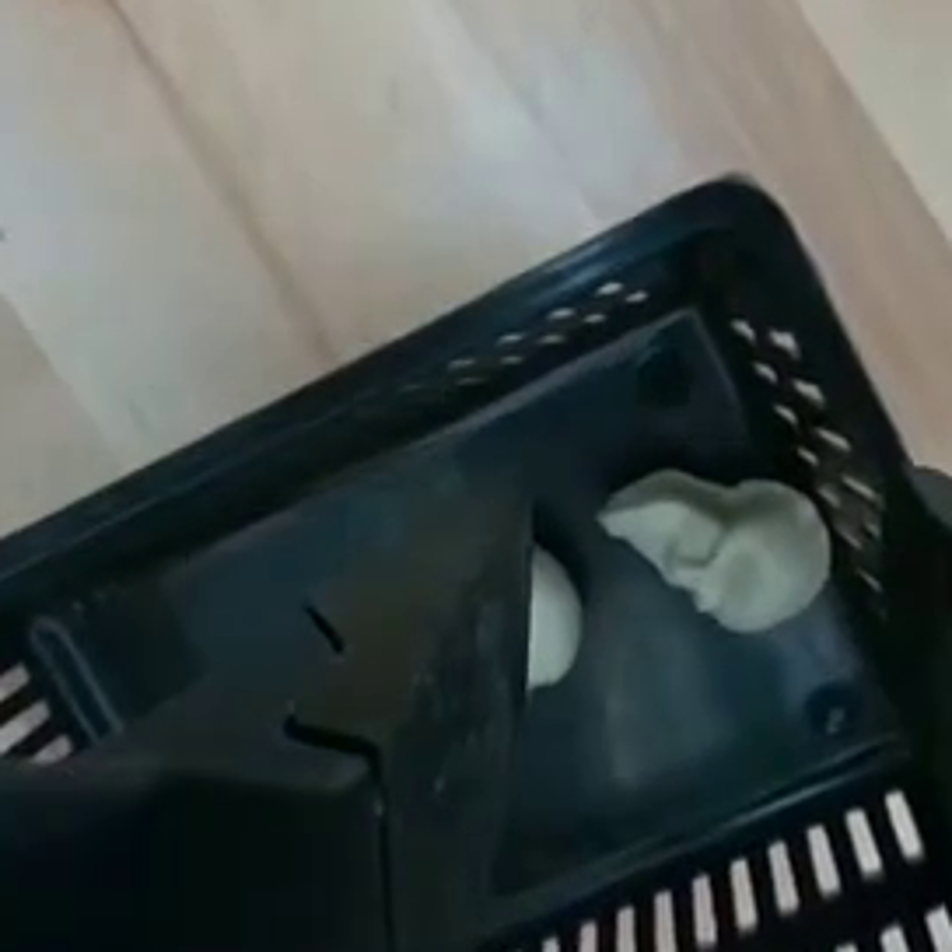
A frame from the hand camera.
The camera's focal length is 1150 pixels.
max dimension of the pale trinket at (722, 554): 3.0 cm
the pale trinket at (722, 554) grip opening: 2.1 cm
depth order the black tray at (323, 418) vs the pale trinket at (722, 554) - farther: the pale trinket
